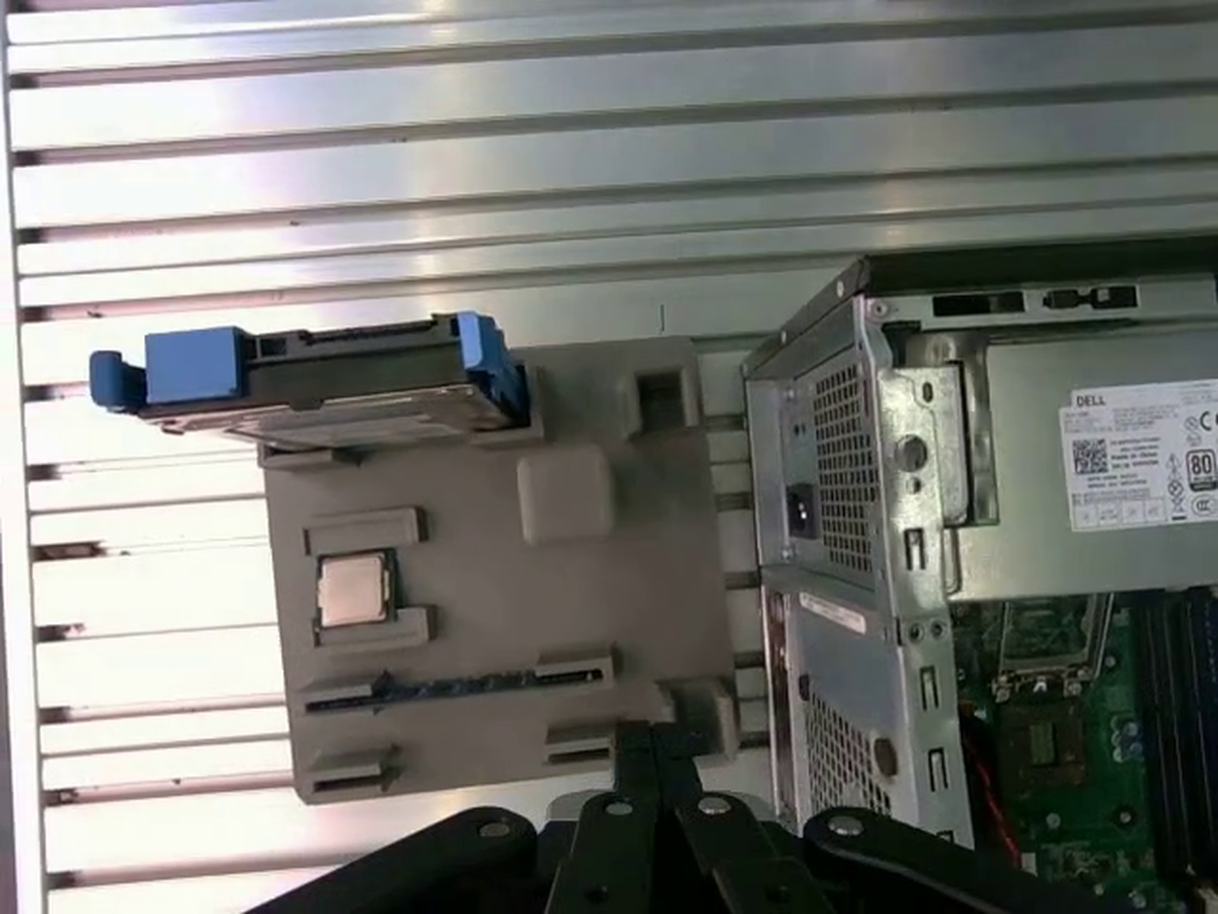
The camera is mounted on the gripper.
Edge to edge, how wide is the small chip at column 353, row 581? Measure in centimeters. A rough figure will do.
3 cm
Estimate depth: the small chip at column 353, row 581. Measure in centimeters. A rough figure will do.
36 cm
